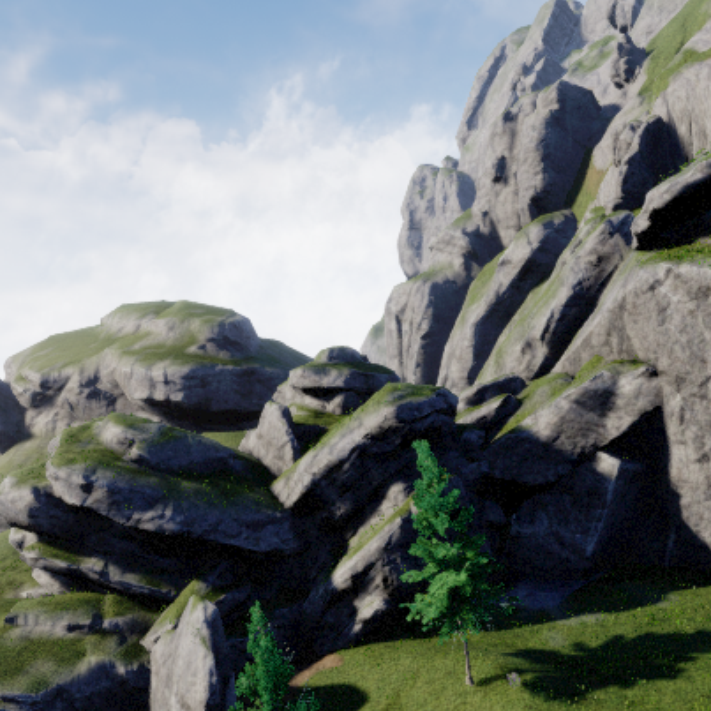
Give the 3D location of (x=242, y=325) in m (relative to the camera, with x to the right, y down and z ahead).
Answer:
(-12.87, -3.76, 67.19)

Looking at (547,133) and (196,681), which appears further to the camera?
(547,133)

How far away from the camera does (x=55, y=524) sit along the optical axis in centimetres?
3596

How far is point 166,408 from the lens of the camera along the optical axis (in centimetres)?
5991

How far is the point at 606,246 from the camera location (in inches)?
1855

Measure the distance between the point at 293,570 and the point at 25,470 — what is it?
18450 mm

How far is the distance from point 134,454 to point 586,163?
65504 millimetres

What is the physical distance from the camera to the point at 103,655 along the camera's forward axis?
103 feet

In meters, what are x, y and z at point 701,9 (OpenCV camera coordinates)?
(45.19, -45.23, 67.16)

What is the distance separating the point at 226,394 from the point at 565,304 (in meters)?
34.4

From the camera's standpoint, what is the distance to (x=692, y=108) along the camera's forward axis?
51.7 meters

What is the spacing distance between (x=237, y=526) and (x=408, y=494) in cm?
993

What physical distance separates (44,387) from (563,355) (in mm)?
55334

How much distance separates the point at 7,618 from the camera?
109 feet

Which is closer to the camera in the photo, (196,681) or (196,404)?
(196,681)

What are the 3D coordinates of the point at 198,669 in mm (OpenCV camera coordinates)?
(-6704, 13603, 26381)

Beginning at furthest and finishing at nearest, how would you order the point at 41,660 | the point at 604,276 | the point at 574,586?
the point at 604,276, the point at 574,586, the point at 41,660

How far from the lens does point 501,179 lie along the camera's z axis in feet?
250

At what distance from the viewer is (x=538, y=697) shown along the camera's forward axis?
75.8ft

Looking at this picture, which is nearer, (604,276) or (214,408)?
(604,276)

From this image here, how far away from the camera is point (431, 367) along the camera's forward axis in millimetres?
73332

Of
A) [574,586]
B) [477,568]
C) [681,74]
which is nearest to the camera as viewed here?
[477,568]

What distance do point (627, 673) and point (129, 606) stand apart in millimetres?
26228
